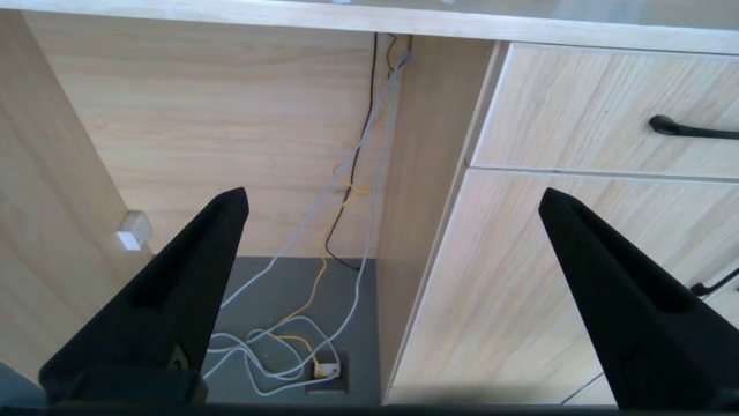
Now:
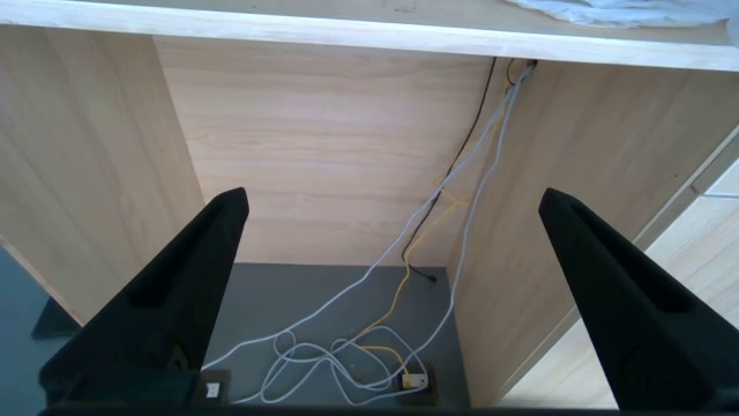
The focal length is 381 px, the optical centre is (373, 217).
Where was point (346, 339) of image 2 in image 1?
[263, 329]
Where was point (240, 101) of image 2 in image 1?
[132, 89]
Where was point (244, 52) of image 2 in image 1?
[123, 40]
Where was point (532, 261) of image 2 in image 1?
[403, 247]
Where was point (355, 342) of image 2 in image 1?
[271, 332]
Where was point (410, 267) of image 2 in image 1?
[333, 258]
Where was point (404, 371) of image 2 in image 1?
[314, 360]
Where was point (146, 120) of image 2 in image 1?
[20, 106]
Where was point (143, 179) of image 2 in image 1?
[13, 163]
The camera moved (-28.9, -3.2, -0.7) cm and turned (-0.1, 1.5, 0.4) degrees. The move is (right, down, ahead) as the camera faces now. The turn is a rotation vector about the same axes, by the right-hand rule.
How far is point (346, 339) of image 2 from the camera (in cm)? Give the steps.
In image 1: (263, 329)
Lens distortion: small
Corrected for the turn = (263, 329) rotated by (0.1, -1.5, -0.4) degrees = (253, 330)
Disparity in x = 253 - 346 = -93 px
Pixels from centre = 253 - 373 = -120 px
Depth = (focal length × move right - pixels from centre × move ahead) / disparity = (381 × (-28.9) - (-120) × (-0.7)) / (-93) = (-11010.9 - 84) / (-93) = -11094.9 / (-93) = 119.3 cm
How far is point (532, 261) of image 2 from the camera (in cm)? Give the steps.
In image 1: (403, 247)
Lens distortion: small
Corrected for the turn = (403, 247) rotated by (0.1, -1.5, -0.4) degrees = (393, 246)
Disparity in x = 393 - 532 = -139 px
Pixels from centre = 393 - 373 = 20 px
Depth = (focal length × move right - pixels from centre × move ahead) / disparity = (381 × (-28.9) - 20 × (-0.7)) / (-139) = (-11010.9 - (-14)) / (-139) = -10996.9 / (-139) = 79.1 cm
